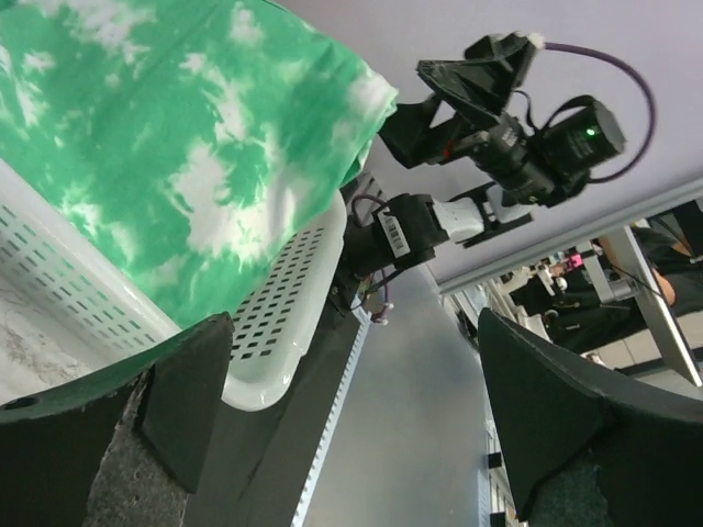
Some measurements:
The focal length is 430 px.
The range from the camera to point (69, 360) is 25.2cm.
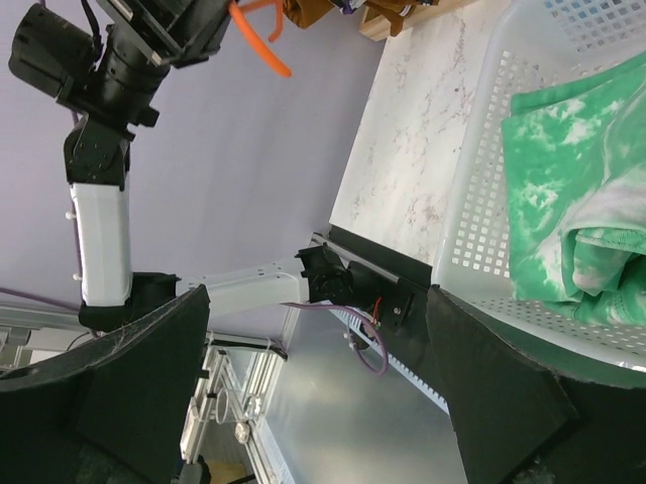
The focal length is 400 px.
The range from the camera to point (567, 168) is 39.4cm.
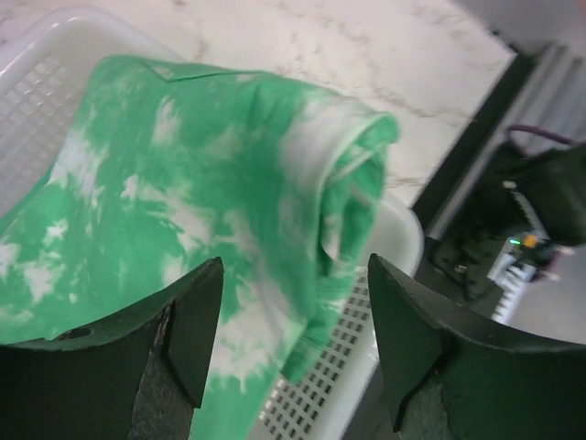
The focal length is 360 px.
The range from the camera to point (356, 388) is 26.1cm.
